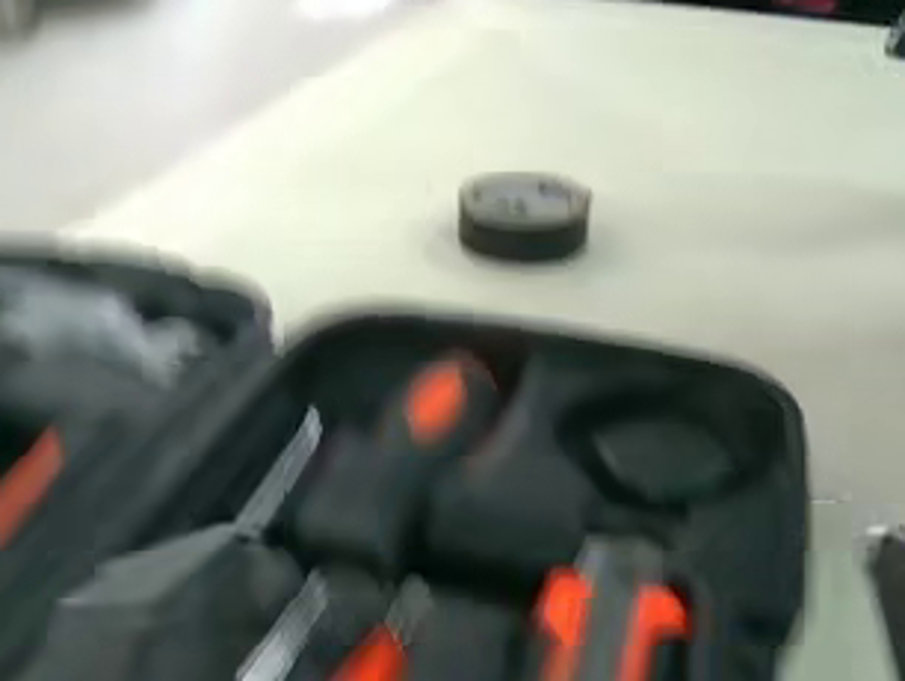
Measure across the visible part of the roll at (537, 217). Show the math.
Physical size ≈ 4.8 cm
Edges: (459, 217), (587, 217)
Size in the image = 587 − 459 = 128 px
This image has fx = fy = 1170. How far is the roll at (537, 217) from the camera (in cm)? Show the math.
Depth = focal length × physical size / size in the image = 1170 × 4.8 / 128 = 43.9 cm
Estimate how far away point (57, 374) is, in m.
0.309
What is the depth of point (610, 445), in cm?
30.1
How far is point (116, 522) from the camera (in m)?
0.250
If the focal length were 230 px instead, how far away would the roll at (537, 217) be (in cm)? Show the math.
Depth = focal length × physical size / size in the image = 230 × 4.8 / 128 = 8.6 cm
